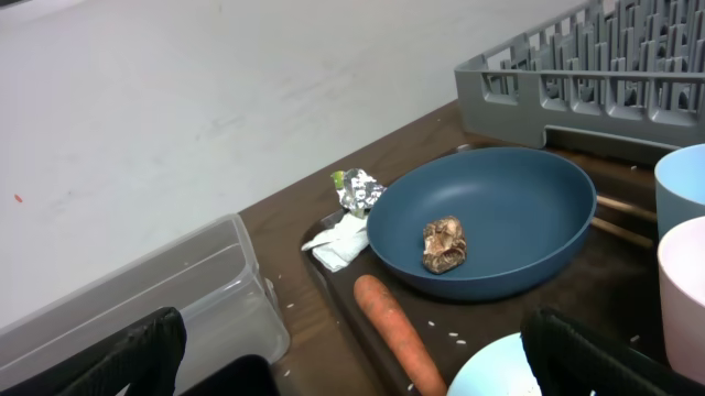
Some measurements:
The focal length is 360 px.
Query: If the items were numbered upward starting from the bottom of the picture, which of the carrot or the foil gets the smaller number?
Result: the carrot
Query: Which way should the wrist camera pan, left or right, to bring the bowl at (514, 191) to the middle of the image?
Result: right
